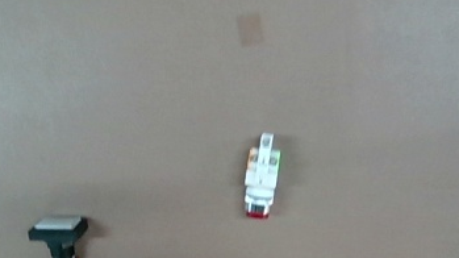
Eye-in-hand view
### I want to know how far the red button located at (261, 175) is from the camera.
Looks like 48.8 cm.

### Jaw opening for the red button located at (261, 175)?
Best guess: 3.1 cm.

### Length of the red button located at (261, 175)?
It measures roughly 8.2 cm.

